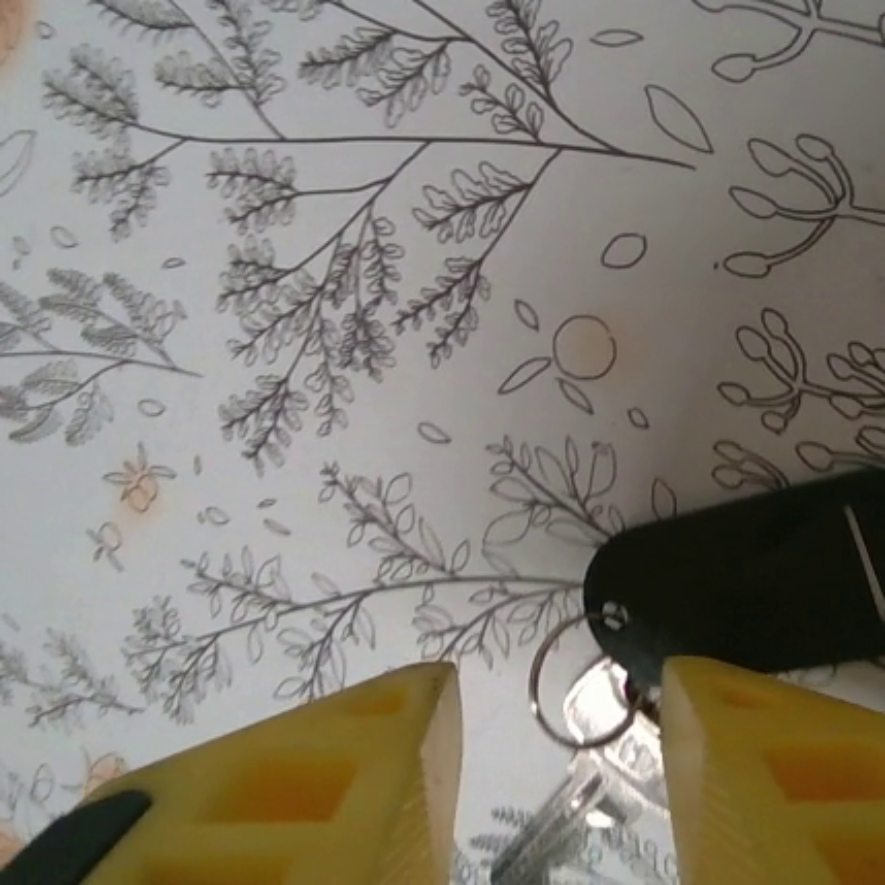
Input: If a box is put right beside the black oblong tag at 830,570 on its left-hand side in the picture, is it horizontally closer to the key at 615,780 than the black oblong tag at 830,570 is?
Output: yes
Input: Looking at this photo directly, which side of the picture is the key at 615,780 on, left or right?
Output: right
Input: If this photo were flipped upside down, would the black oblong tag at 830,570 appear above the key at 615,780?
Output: no
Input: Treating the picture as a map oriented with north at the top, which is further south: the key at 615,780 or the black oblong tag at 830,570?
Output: the key
